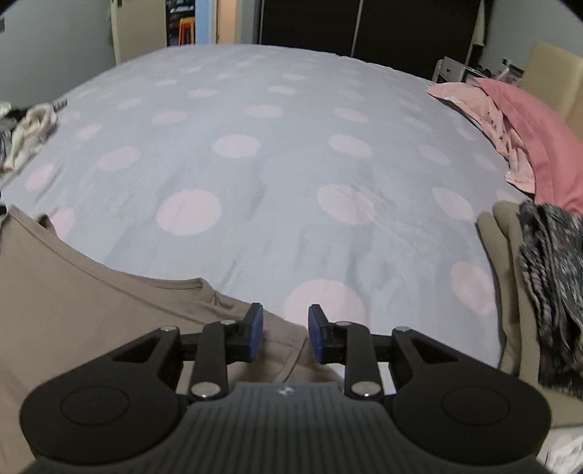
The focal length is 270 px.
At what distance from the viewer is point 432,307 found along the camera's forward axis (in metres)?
0.23

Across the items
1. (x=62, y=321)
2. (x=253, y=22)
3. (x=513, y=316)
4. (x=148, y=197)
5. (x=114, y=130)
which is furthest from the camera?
(x=253, y=22)

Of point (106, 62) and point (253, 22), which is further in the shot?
point (253, 22)

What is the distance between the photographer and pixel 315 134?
0.43 metres

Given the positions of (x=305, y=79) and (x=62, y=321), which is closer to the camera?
(x=62, y=321)

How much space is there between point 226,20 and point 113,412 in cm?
395.3

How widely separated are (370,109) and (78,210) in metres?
0.60

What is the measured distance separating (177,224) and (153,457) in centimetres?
26.0

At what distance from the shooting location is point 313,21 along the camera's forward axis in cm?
154.5

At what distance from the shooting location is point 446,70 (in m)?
1.22

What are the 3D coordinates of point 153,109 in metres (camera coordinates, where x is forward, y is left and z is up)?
(0.466, 0.275, 0.285)

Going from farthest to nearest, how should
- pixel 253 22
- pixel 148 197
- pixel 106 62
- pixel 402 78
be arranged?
pixel 253 22 > pixel 106 62 > pixel 402 78 > pixel 148 197

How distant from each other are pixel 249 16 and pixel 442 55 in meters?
1.53

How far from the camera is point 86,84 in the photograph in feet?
2.27

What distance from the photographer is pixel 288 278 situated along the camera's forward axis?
243mm

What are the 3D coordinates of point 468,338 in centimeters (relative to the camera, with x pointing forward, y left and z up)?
(21.2, -17.8, -9.0)

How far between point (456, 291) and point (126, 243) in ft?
1.15

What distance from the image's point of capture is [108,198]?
0.28 metres

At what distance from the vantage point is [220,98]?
51.3 centimetres

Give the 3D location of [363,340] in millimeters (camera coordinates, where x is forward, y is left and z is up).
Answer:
(84, -25, -31)

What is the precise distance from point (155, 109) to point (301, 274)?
47.4 centimetres

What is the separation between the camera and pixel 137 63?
83.3 centimetres

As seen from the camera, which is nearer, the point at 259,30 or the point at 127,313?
the point at 127,313
